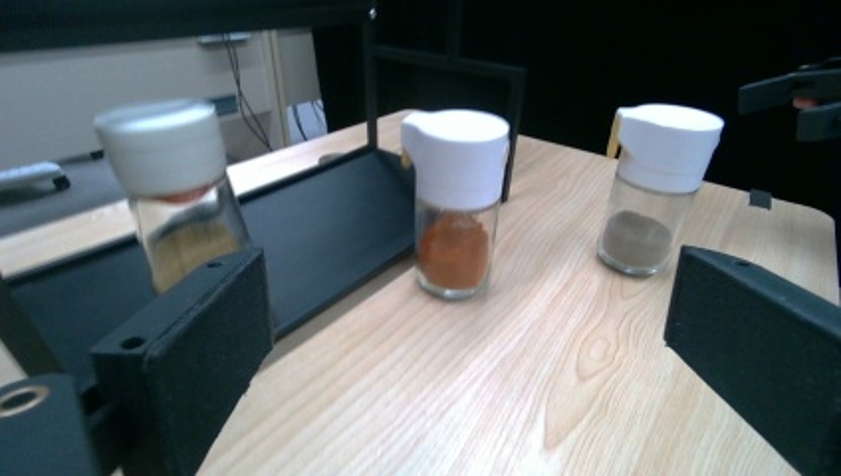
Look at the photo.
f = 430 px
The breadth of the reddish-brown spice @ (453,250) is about 51 millimetres.
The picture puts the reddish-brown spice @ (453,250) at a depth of 308 millimetres.
